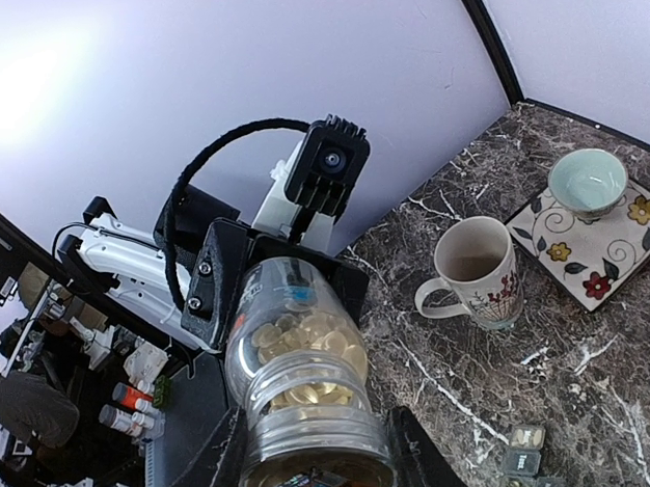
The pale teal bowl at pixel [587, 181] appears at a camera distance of 0.416 m.
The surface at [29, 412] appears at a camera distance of 1.437 m.
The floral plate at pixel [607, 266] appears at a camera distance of 0.363 m.
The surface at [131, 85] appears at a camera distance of 0.507 m.
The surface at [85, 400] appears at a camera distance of 2.509 m.
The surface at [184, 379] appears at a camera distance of 0.786 m.
